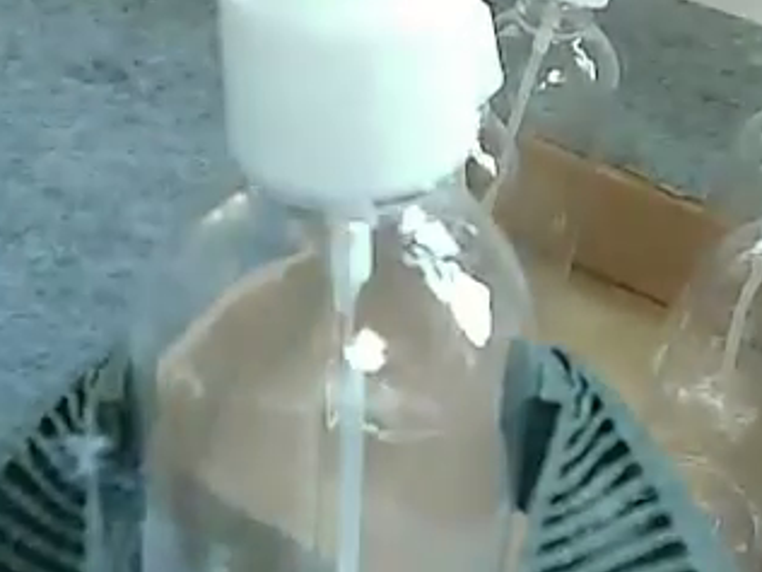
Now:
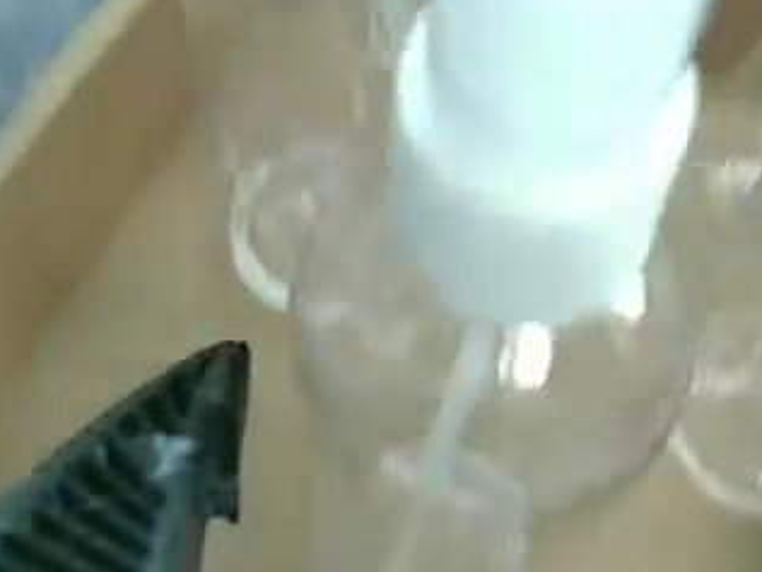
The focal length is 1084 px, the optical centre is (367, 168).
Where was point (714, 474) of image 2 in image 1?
hidden
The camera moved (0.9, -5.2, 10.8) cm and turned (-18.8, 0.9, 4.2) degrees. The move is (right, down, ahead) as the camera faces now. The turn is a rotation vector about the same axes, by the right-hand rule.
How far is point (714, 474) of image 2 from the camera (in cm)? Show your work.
In image 1: hidden, so can't triangulate
Estimated depth ≈ 18.6 cm
